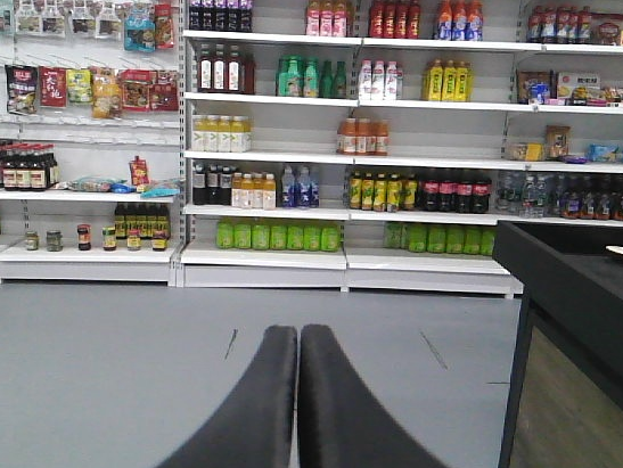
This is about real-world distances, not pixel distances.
I want to know how far the spot at column 474, row 350 is from the spot at column 231, row 50.
Answer: Roughly 1.80 m.
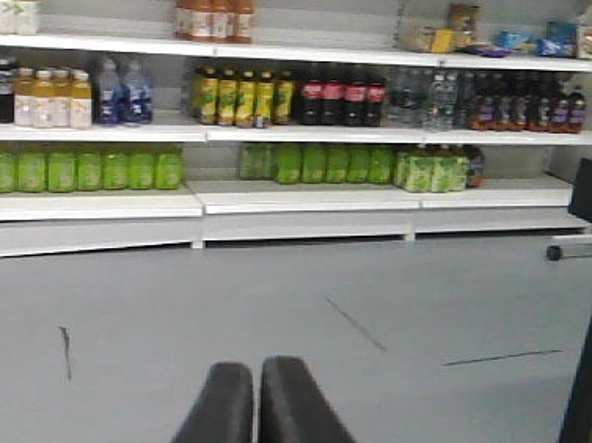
I want to know how far the spot at column 47, row 88 is from the spot at column 399, row 410.
Answer: Roughly 1.44 m.
